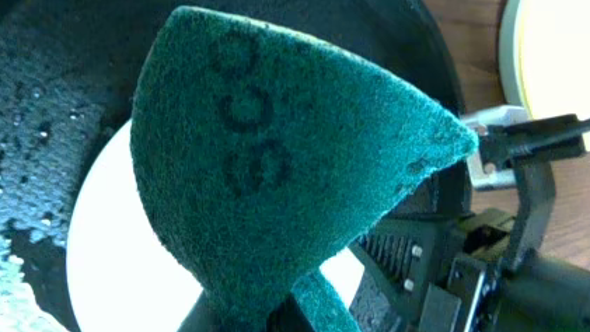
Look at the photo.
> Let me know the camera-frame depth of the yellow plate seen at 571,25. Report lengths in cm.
Roughly 42.6 cm.
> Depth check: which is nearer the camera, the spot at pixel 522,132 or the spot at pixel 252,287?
The spot at pixel 252,287.
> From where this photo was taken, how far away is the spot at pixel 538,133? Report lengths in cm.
Roughly 22.6 cm.
